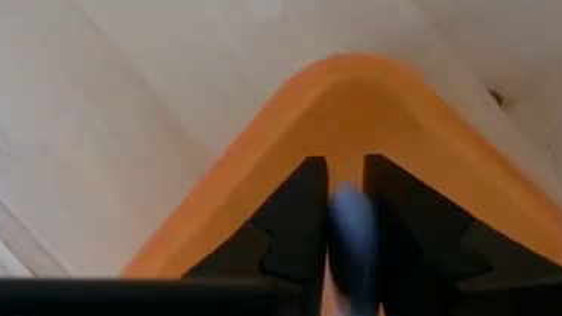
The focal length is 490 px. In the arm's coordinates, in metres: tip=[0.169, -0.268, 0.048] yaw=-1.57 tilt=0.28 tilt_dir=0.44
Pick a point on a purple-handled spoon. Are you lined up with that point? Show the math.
Purple-handled spoon: pixel (348, 249)
Where the gripper would land: (356, 138)
Gap right in the picture ≈ 0.001 m
Gap up in the picture ≈ -0.005 m
Picture right, in the arm's axes = (cos(yaw), sin(yaw)) = (cos(-1.57), sin(-1.57)) = (0.001, -1.000)
Picture up, in the arm's axes = (-sin(yaw), cos(yaw)) = (1.000, 0.001)
Move = gap right * picture right + gap up * picture up = 0.001 * (0.001, -1.000) + (-0.005) * (1.000, 0.001) = (-0.005, -0.001) m
New position = tip + move = (0.169, -0.268) + (-0.005, -0.001) = (0.164, -0.269) m
Length of the move = sqrt((-0.005)^2 + (-0.001)^2) = 0.005 m
Lined up (within 0.02 m)? 0.005 < 0.02, so yes
